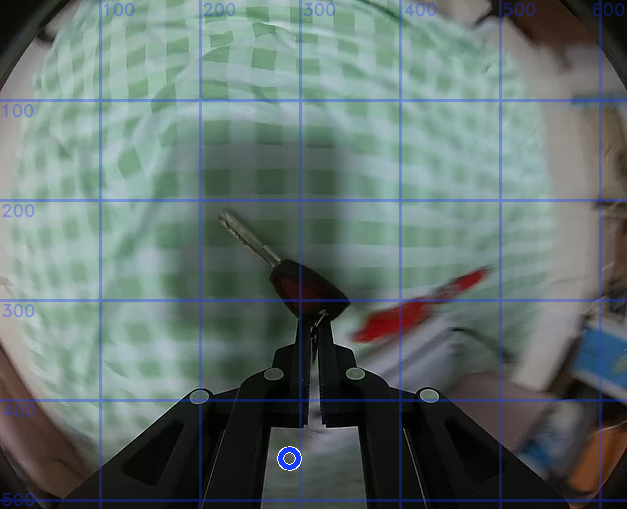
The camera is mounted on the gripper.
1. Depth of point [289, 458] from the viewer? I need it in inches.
7.6
